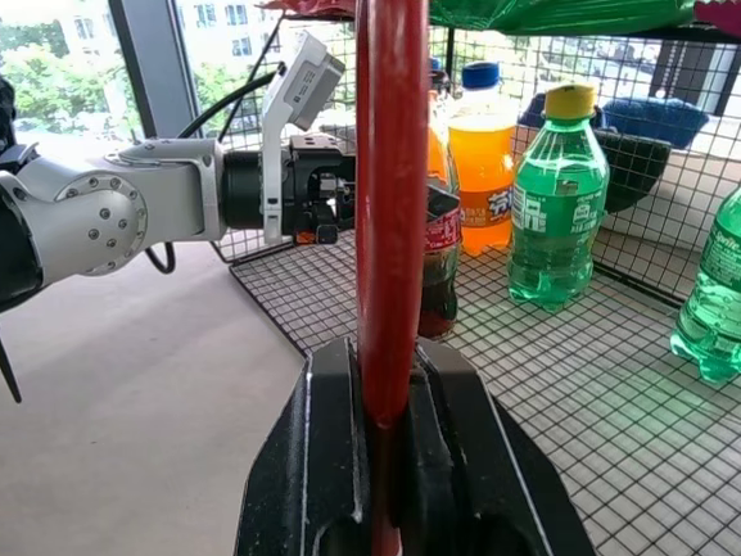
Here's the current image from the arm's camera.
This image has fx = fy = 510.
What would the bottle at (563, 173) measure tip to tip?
0.152m
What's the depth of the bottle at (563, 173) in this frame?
0.322m
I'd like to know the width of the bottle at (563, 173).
0.057m
